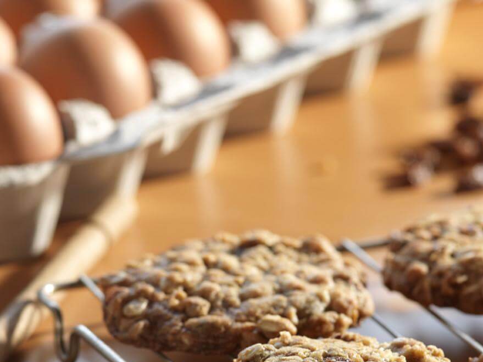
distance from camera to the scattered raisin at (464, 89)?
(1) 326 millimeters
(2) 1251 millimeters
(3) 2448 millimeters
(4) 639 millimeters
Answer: (4) 639 millimeters
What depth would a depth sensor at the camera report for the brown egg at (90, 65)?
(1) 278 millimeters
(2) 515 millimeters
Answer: (2) 515 millimeters
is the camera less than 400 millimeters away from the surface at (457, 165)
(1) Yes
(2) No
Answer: (2) No
